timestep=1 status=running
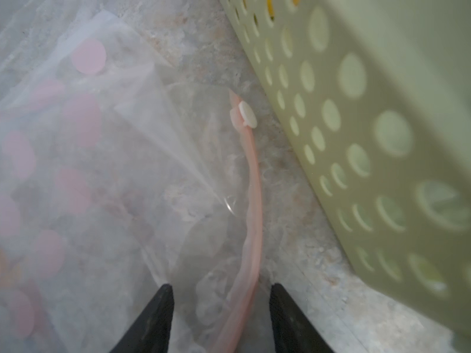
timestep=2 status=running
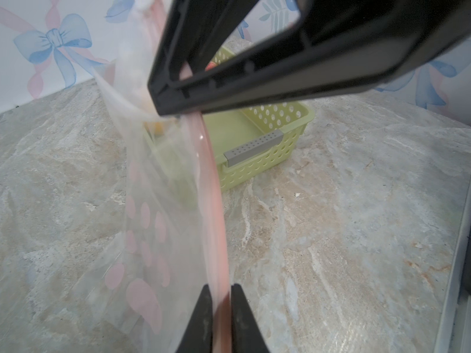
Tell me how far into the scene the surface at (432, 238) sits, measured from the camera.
Around 273 millimeters.

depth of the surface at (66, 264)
Around 218 millimeters.

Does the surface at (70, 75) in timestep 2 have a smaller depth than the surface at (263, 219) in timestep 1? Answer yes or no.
No.

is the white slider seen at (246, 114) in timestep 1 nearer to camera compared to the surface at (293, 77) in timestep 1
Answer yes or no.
No.

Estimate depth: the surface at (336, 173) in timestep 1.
Around 74 millimeters.

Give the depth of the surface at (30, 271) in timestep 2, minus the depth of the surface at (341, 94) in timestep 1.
157 millimeters.

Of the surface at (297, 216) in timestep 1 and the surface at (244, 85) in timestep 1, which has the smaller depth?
The surface at (297, 216) in timestep 1.

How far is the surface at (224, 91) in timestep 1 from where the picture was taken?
Around 134 millimeters.

